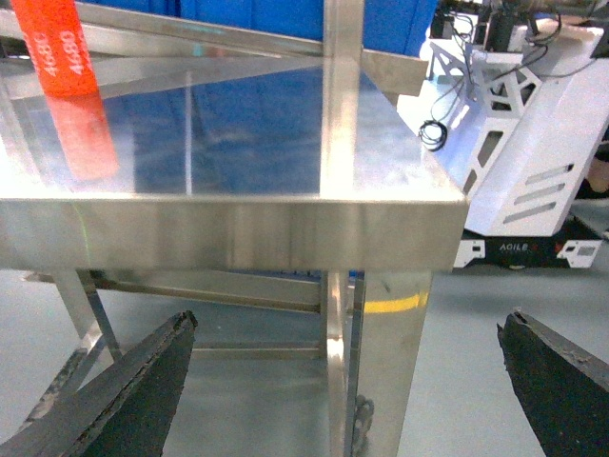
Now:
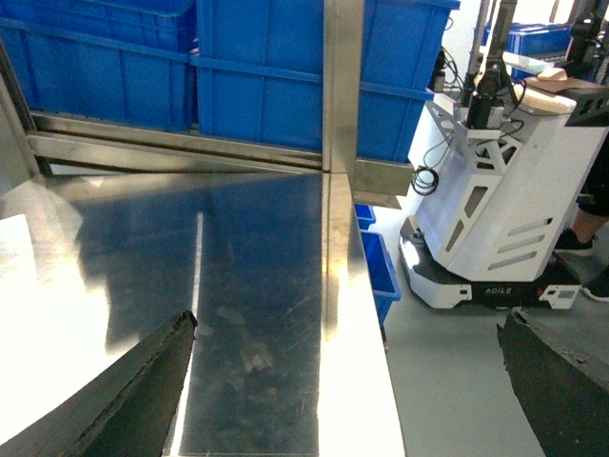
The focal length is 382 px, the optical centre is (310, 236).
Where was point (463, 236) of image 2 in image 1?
[476, 187]
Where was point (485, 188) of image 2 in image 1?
[501, 133]
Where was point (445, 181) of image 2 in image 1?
[455, 132]
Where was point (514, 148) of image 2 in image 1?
[533, 85]
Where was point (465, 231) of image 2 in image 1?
[478, 182]
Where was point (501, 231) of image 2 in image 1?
[518, 179]
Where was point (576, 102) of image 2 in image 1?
[603, 30]
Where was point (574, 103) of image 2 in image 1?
[601, 31]
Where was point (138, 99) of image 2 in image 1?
out of view
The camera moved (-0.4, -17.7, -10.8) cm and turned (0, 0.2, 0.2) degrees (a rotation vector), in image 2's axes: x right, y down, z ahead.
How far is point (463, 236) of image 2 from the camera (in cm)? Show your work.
In image 1: (476, 187)
Lens distortion: small
Corrected for the turn = (476, 187) rotated by (0, -0.2, -0.2) degrees = (474, 186)
Parallax in y = 186 - 236 = -50 px
Pixels from centre = 186 - 236 = -50 px
Depth = (focal length * move down - pixels from centre * move ahead) / parallax = (382 * (-17.7) - (-50) * (-10.8)) / (-50) = (-6761.4 - 540) / (-50) = -7301.4 / (-50) = 146.0 cm
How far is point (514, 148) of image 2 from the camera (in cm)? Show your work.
In image 1: (533, 85)
Lens distortion: small
Corrected for the turn = (533, 85) rotated by (0, -0.2, -0.2) degrees = (531, 85)
Parallax in y = 85 - 148 = -63 px
Pixels from centre = 85 - 236 = -151 px
Depth = (focal length * move down - pixels from centre * move ahead) / parallax = (382 * (-17.7) - (-151) * (-10.8)) / (-63) = (-6761.4 - 1630.8) / (-63) = -8392.2 / (-63) = 133.2 cm
